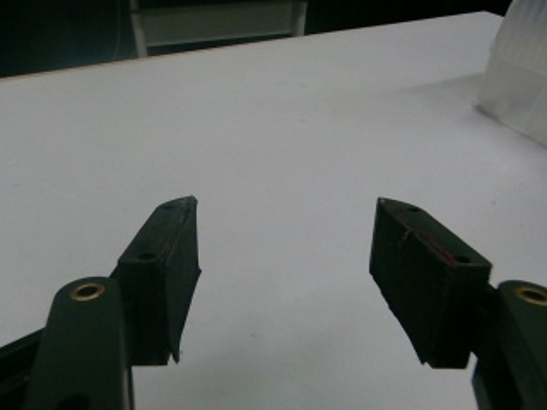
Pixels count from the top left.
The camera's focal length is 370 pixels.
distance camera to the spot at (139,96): 33.7 centimeters.
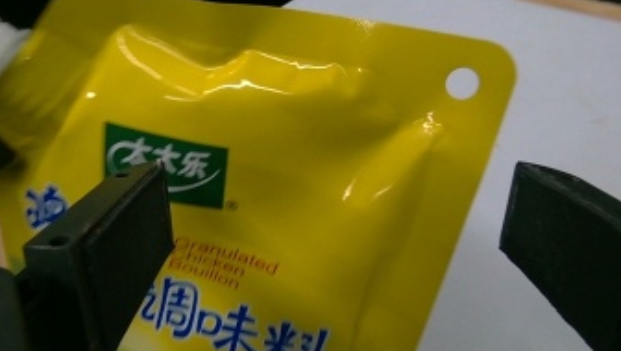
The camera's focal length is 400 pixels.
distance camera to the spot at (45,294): 6.1 centimeters.
